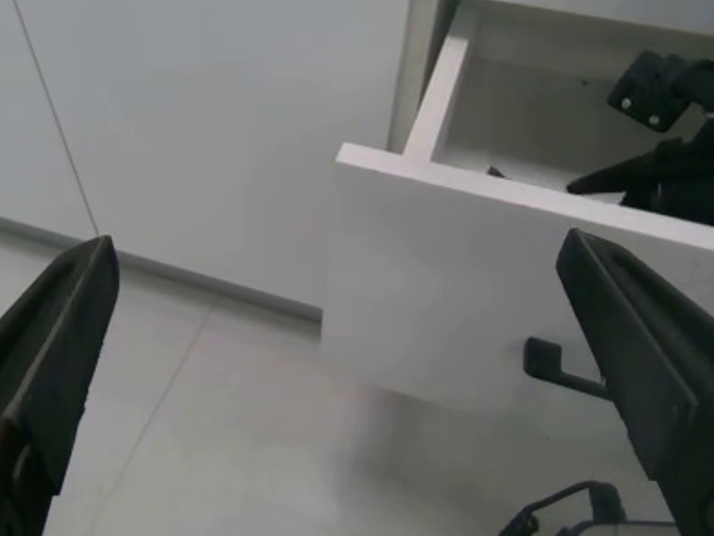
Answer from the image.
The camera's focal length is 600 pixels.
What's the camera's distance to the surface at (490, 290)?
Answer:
around 37 centimeters
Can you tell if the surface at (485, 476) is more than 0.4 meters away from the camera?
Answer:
yes
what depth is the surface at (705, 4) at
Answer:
around 44 centimeters
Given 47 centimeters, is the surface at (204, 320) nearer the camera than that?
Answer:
no
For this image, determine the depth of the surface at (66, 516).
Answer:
around 70 centimeters
